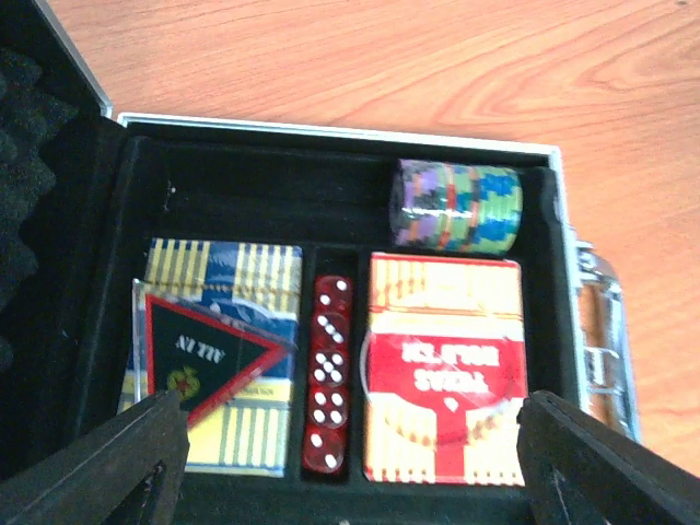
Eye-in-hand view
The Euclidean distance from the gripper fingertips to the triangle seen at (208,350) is 9 cm.
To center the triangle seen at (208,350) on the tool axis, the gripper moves 6 cm left and 3 cm down.
